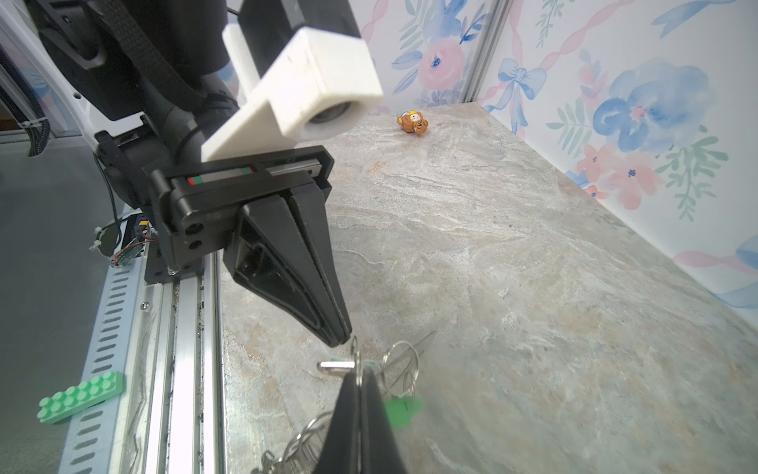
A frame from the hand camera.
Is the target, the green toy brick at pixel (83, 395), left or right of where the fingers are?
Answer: left
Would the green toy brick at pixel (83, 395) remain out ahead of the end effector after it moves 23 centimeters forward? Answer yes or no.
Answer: no
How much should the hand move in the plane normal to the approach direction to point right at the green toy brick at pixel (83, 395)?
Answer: left: 27.5 centimeters, down: 15.8 centimeters
